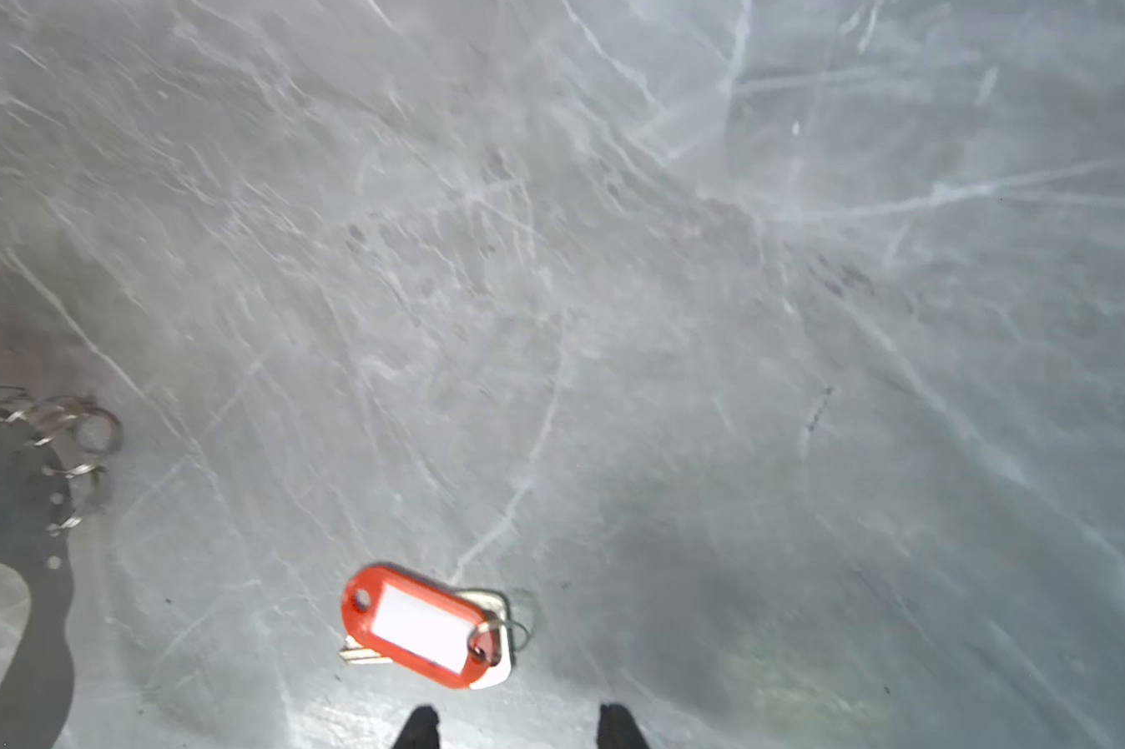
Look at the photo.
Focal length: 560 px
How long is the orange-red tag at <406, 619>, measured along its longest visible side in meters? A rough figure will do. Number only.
0.05
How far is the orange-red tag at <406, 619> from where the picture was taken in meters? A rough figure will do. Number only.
0.17
